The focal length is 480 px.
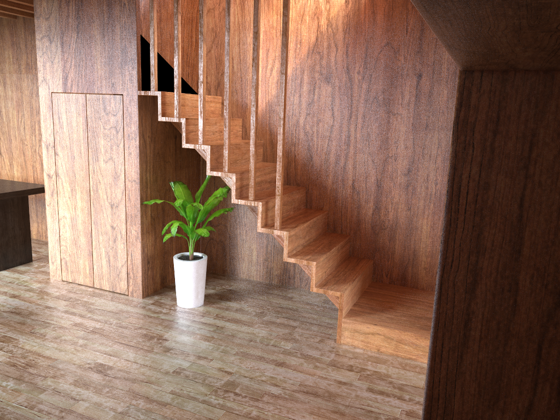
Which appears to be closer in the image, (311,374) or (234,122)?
(311,374)

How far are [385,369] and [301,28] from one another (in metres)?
2.59

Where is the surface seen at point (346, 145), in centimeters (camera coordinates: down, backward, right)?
(-53, -381, 46)

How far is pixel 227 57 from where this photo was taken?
3209 mm

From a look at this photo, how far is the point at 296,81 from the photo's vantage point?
388 cm

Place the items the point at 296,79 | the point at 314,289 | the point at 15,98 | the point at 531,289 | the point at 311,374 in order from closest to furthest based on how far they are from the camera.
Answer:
1. the point at 531,289
2. the point at 311,374
3. the point at 314,289
4. the point at 296,79
5. the point at 15,98

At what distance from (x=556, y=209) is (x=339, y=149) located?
140 inches

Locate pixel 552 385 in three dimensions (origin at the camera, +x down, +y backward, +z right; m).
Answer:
(0.12, -0.34, 0.19)

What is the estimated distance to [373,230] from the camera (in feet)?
12.6

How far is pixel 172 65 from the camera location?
14.1 ft

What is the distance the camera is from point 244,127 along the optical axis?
4.13m

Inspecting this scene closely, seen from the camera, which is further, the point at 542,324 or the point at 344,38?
the point at 344,38

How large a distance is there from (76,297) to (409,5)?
10.9 feet

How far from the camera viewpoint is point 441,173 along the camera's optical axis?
3569 mm

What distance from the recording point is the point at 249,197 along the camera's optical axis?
3324 mm

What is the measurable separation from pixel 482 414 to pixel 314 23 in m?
3.75

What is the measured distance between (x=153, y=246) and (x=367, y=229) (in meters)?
1.71

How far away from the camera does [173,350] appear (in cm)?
302

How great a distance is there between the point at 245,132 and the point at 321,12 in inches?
44.4

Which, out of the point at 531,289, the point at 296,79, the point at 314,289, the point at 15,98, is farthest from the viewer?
the point at 15,98

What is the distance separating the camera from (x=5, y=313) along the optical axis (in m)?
3.45

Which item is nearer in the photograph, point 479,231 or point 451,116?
point 479,231

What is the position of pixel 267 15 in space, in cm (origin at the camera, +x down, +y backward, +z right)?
(-158, -388, -16)
